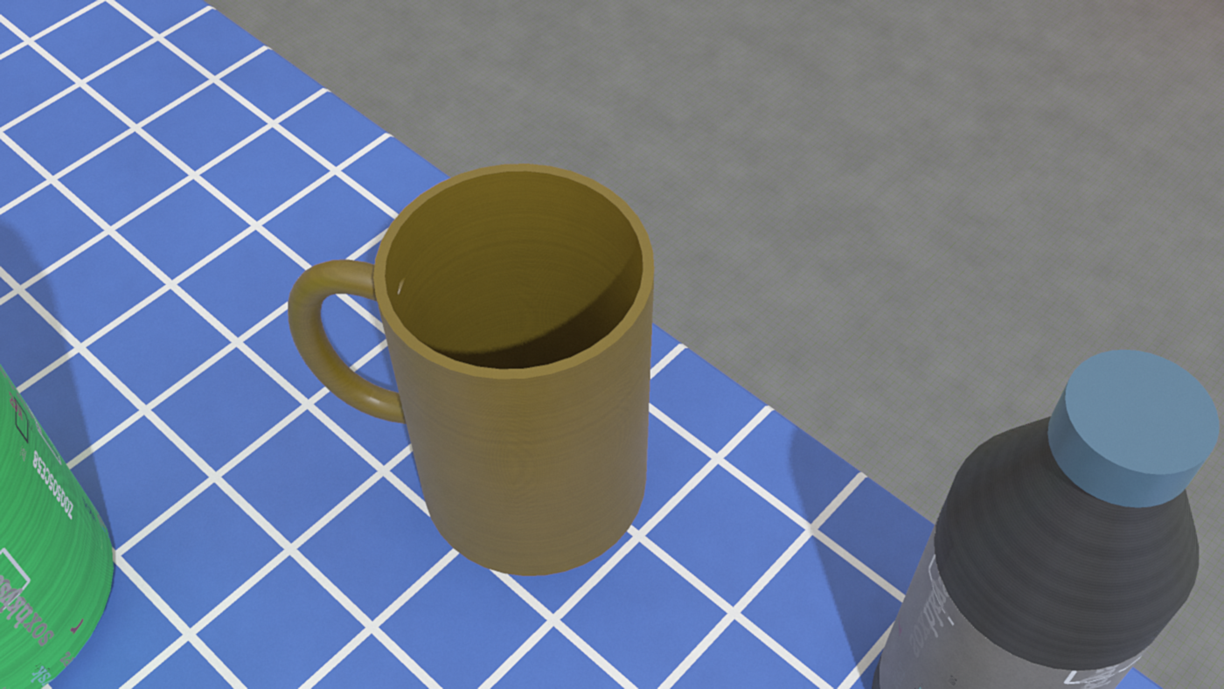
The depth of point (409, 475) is 43.5 centimeters.
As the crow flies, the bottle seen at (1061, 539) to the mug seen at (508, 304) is 20.0 centimeters.
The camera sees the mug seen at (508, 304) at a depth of 41.5 centimeters.
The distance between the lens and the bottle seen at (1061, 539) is 27.2 centimeters.
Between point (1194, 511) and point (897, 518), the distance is 121.1 centimeters.
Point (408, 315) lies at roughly 37.8 centimeters from the camera.
